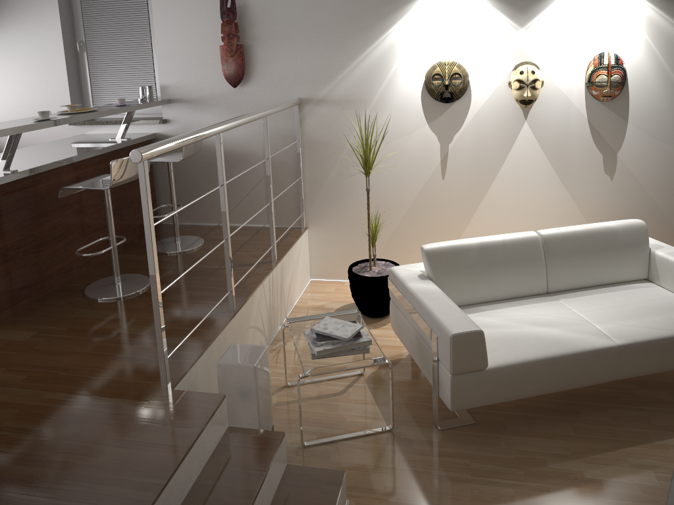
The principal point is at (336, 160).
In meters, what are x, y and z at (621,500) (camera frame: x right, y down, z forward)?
(1.16, 1.39, 2.35)

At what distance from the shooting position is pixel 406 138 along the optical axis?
4.37m

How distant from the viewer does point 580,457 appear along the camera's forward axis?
260 cm

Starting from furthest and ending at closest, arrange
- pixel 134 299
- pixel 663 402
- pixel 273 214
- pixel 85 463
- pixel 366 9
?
1. pixel 366 9
2. pixel 273 214
3. pixel 134 299
4. pixel 663 402
5. pixel 85 463

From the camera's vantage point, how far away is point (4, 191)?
127 inches

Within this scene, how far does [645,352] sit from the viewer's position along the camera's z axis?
9.33ft

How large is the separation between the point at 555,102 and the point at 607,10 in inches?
27.5

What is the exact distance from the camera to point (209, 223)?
485cm

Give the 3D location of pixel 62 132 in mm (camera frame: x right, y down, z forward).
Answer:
(-2367, -241, 4976)

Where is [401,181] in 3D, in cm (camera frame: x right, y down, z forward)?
(50, 16, 444)

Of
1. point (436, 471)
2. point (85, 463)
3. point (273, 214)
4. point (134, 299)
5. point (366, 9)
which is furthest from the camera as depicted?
point (366, 9)

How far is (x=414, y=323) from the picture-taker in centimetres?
304

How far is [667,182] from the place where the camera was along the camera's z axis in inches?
159

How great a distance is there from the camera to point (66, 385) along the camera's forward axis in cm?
253

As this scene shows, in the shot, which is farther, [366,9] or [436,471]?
[366,9]

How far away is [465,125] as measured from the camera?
4.26 meters

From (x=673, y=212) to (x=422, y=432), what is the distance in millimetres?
2529

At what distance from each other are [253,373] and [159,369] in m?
0.41

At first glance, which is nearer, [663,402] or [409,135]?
[663,402]

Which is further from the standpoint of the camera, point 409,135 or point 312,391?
point 409,135

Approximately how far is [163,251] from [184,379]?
173 cm

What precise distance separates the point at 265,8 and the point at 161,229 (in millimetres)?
1996

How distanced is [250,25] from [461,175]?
1.98 metres
